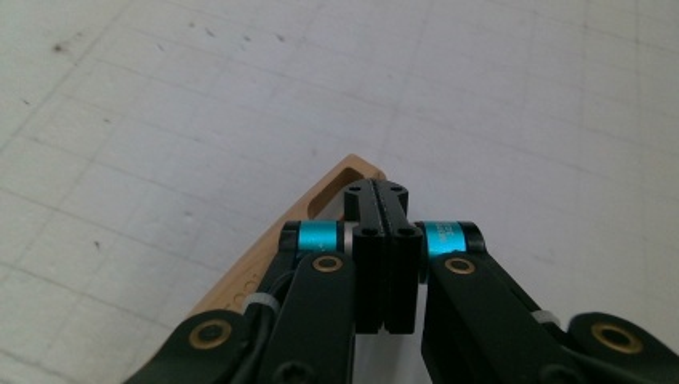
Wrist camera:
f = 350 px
distance from camera to the handle at 316,210 ... 103 mm
the point at 333,256 distance to camera ... 71 mm
estimated depth of the point at 287,351 ... 50 mm
distance from camera to the point at 300,212 ... 106 mm
